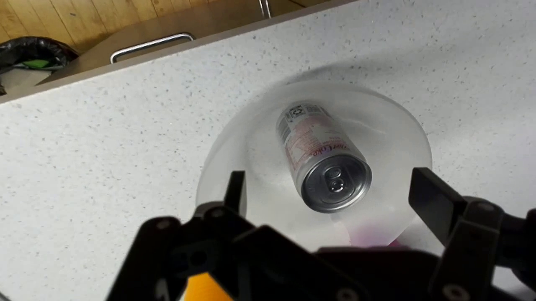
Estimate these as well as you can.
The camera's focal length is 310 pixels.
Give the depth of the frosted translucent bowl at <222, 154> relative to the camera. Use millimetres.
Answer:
Around 233 millimetres.
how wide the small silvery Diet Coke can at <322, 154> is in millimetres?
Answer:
About 51 millimetres.
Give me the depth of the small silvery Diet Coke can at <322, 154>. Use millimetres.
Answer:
Close to 214 millimetres.
